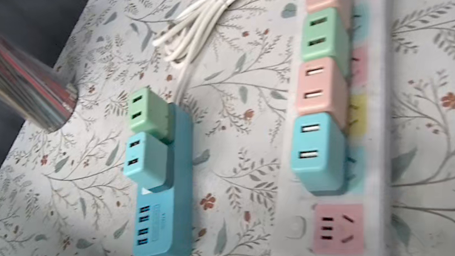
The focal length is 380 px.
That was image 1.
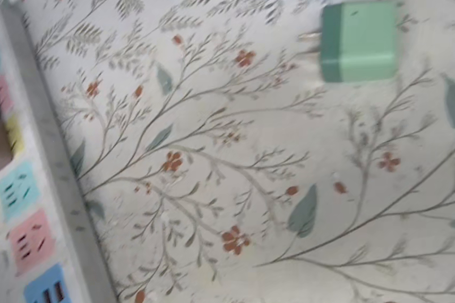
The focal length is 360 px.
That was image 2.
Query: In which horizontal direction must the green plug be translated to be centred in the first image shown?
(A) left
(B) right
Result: B
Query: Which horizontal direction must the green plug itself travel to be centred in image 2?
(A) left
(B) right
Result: A
